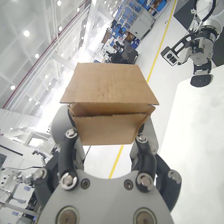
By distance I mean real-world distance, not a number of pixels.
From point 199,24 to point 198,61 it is 0.10 metres.
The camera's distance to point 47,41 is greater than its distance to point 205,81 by 5.14 metres.
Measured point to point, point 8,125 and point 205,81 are 7.79 metres apart.
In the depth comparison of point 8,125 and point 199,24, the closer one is point 199,24.
